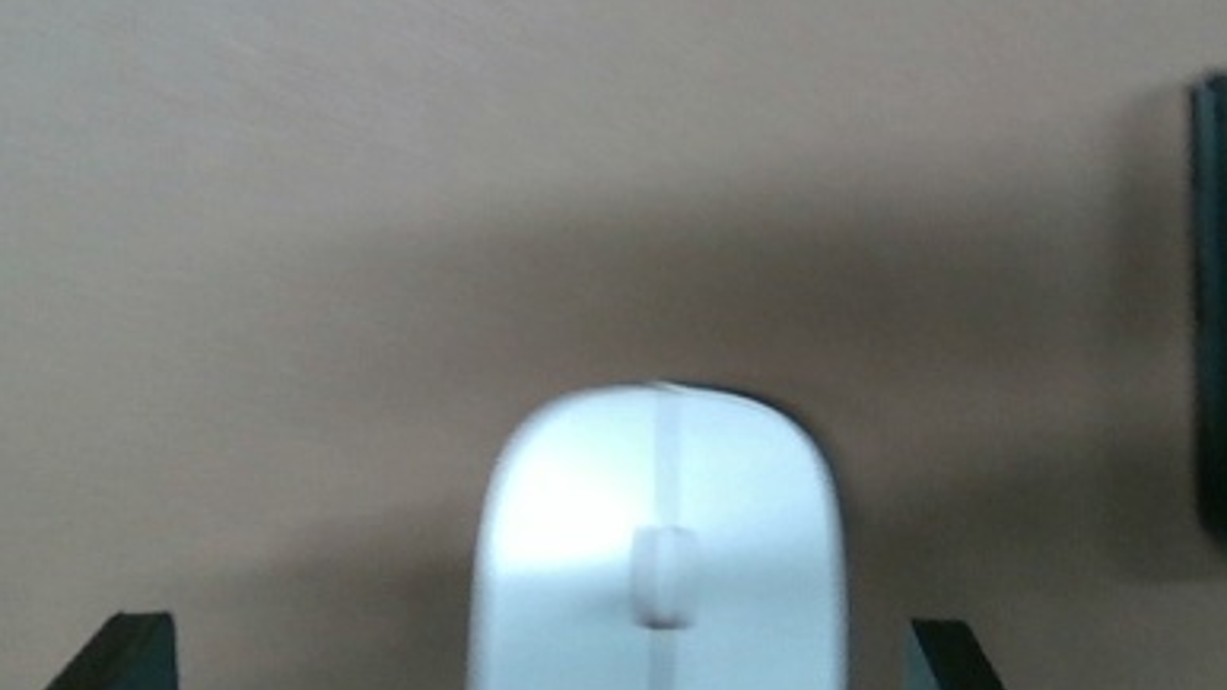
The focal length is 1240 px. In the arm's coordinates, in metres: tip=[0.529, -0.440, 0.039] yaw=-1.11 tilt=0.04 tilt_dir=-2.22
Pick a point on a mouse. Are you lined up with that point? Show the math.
Mouse: pixel (656, 599)
Going straight down, the gripper lands at: (552, 542)
Error right in the image ≈ 0.016 m
Error up in the image ≈ -0.009 m
Image right, in the arm's axes = (cos(yaw), sin(yaw)) = (cos(-1.11), sin(-1.11)) = (0.445, -0.896)
Image up, in the arm's axes = (-sin(yaw), cos(yaw)) = (0.896, 0.445)
Move = error right × image right + error up × image up = 0.016 × (0.445, -0.896) + (-0.009) × (0.896, 0.445) = (-0.001, -0.018) m
Goal = tip + move = (0.529, -0.440) + (-0.001, -0.018) = (0.528, -0.458) m
Distance to move = √((-0.001)² + (-0.018)²) = 0.018 m
Lined up (within 0.02 m)? 0.018 < 0.02, so yes
